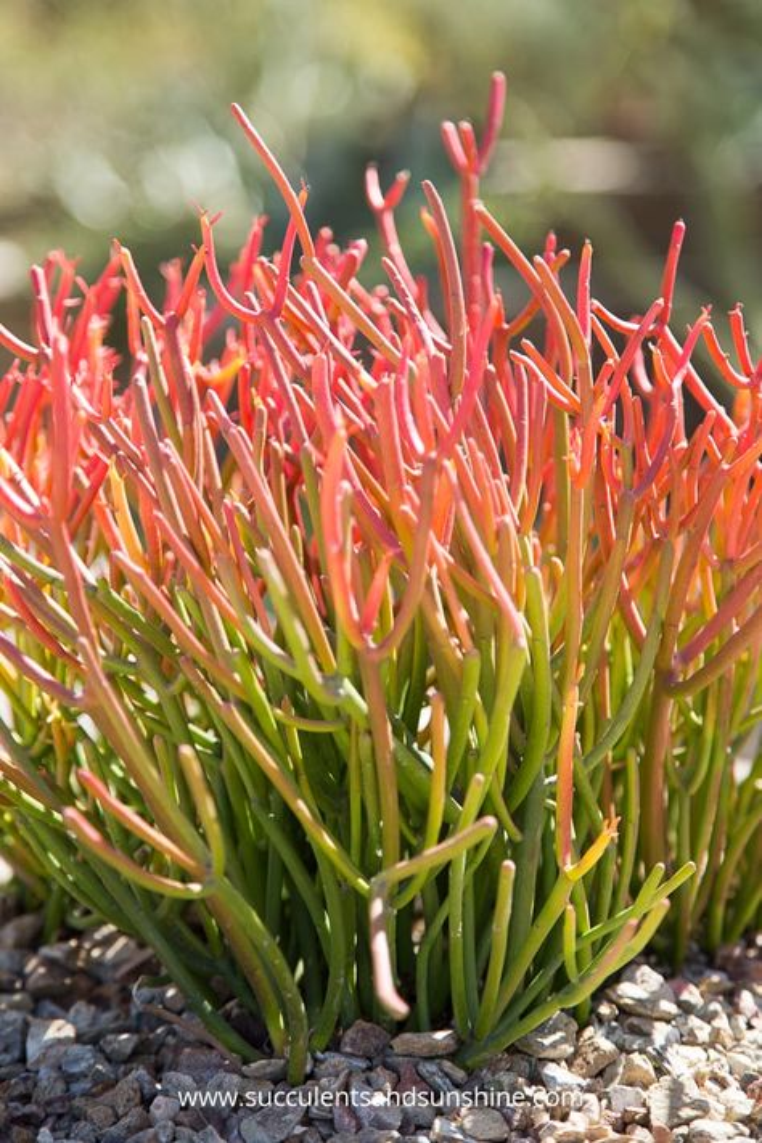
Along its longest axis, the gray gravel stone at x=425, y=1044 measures 3.0 cm.
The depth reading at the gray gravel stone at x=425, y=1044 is 93.1 cm.
